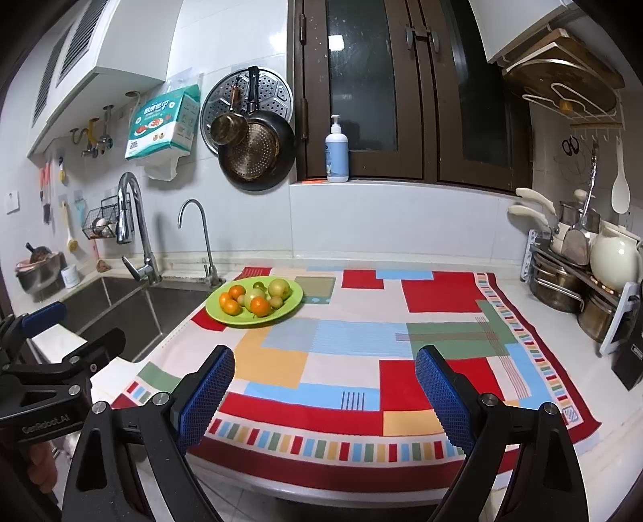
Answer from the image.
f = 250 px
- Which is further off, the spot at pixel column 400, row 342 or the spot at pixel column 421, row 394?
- The spot at pixel column 400, row 342.
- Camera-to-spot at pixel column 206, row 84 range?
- 20.2 inches.
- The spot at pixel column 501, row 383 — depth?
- 10.8 inches.
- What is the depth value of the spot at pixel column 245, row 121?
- 20.0 inches.
